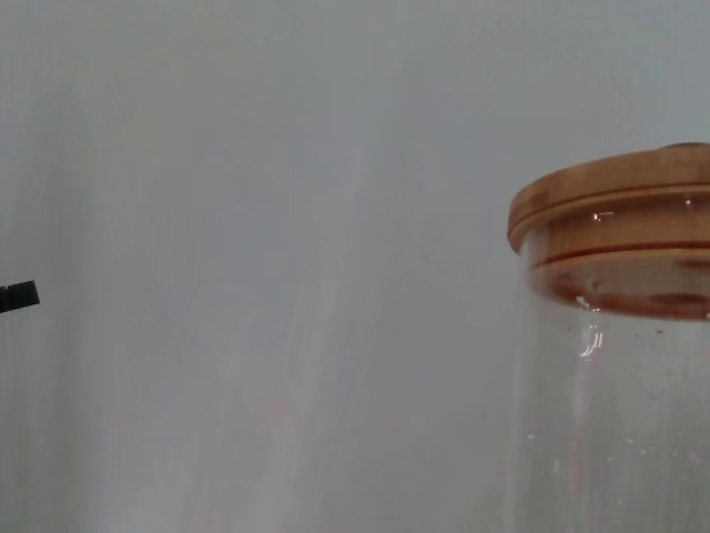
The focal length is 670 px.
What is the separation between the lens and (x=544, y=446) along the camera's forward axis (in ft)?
0.885

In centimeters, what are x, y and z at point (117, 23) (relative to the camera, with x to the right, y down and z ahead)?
(-16.1, -16.0, 44.4)

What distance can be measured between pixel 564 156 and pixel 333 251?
151 millimetres

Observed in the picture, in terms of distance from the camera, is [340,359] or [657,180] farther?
[340,359]

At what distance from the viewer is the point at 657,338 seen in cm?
26.3

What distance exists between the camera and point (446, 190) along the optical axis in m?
0.411

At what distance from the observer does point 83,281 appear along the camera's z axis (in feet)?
1.404

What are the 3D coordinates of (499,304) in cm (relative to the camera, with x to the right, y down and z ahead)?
(8.2, 2.1, 40.1)

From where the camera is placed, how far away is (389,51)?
1.393 feet

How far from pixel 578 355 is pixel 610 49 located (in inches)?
9.11

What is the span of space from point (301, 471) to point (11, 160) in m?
0.274

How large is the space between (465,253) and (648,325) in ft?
0.498

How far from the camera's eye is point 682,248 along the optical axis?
22.6cm

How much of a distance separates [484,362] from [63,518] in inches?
10.67

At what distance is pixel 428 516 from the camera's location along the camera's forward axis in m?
0.391

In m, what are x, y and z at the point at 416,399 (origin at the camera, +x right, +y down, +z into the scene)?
(0.032, 0.077, 0.399)

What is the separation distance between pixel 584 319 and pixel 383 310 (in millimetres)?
153

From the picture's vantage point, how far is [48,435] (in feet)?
1.377

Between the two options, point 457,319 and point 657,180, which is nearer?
point 657,180

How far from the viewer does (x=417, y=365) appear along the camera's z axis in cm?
40.1
